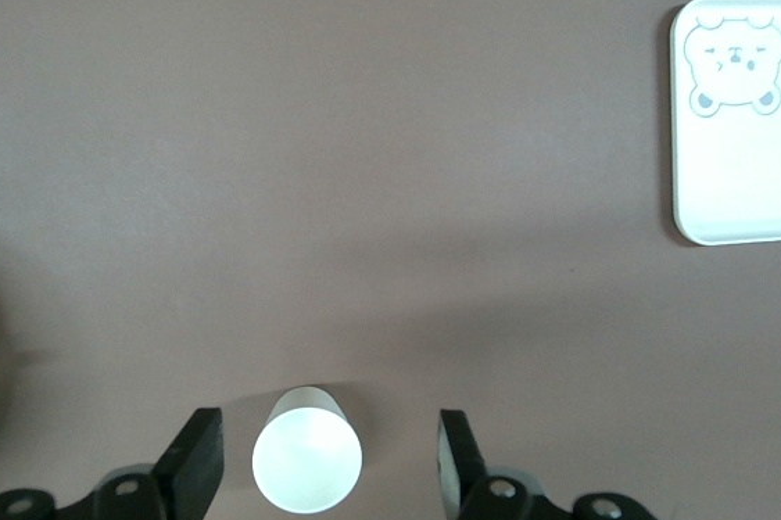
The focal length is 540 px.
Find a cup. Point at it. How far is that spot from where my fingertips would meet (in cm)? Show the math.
Where the fingertips would meet: at (328, 450), depth ≈ 16.4 cm
Cup: at (307, 452), depth ≈ 37.1 cm
Ahead = object depth − fingertip depth = 37.1 − 16.4 = 20.7 cm
Right of the fingertips ≈ -2.8 cm
Down from the fingertips ≈ 8.0 cm
Distance = √(ahead² + right² + down²) = √(20.7² + (-2.8)² + 8.0²) = 22.4 cm
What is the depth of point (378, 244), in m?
0.46
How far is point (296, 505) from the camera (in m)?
0.37
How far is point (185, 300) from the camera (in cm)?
44.0
